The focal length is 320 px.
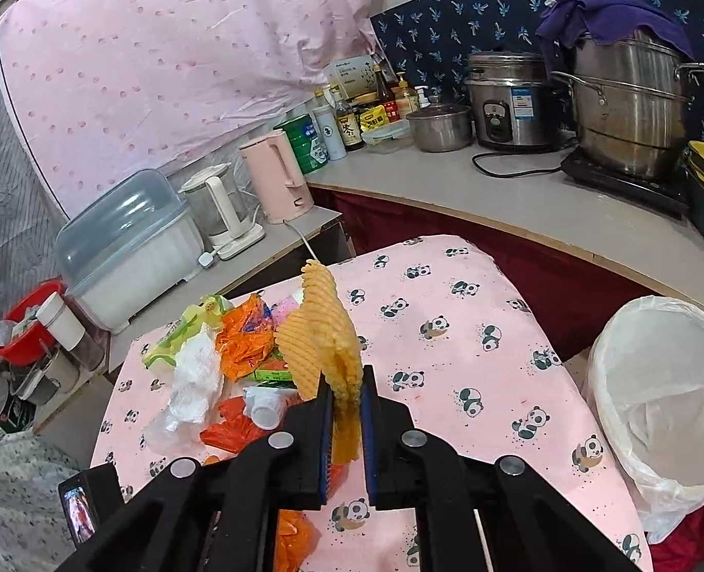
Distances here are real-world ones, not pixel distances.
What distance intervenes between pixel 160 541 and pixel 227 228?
0.819 meters

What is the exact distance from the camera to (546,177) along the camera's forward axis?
0.540 metres

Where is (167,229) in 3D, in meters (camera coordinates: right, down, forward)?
(-0.438, -0.140, 0.658)

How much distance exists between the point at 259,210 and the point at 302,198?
14.5 centimetres

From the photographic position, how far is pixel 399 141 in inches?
35.32

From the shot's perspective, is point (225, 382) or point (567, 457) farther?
point (225, 382)

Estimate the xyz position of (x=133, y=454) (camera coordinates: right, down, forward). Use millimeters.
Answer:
(-319, 241, 333)

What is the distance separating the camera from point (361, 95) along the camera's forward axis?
1067mm

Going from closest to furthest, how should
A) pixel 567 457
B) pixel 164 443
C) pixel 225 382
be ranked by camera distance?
pixel 567 457
pixel 164 443
pixel 225 382

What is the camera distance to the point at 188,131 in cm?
78.4

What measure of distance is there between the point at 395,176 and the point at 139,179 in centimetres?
66.3

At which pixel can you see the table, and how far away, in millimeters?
[448, 315], 378 millimeters

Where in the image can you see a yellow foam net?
(322, 330)

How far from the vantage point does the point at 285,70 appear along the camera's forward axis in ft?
2.934

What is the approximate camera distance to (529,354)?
0.963 feet

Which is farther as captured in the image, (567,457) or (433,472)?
(567,457)

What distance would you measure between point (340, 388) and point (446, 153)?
82.2cm

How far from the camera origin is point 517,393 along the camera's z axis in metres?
0.269

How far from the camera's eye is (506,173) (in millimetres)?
591
